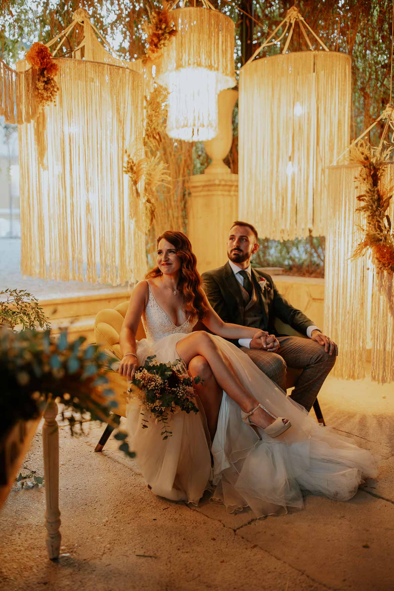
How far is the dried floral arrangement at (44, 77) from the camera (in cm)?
259.6
